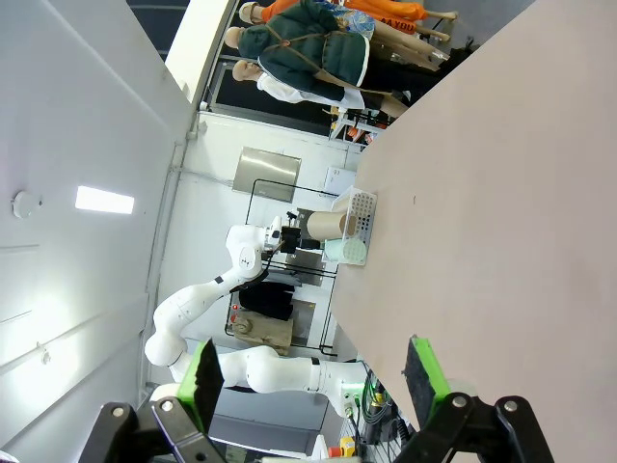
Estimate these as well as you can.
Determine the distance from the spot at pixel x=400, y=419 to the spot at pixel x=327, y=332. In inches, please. Approximately 141.7 inches.
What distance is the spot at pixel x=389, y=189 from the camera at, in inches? Approximately 32.0 inches.
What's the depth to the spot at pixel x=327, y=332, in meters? Approximately 4.309 meters.
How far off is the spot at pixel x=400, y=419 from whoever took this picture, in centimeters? Approximately 77.2 centimeters.
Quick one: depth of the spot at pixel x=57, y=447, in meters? Approximately 2.039 meters.
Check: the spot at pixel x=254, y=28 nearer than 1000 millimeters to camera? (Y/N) N.
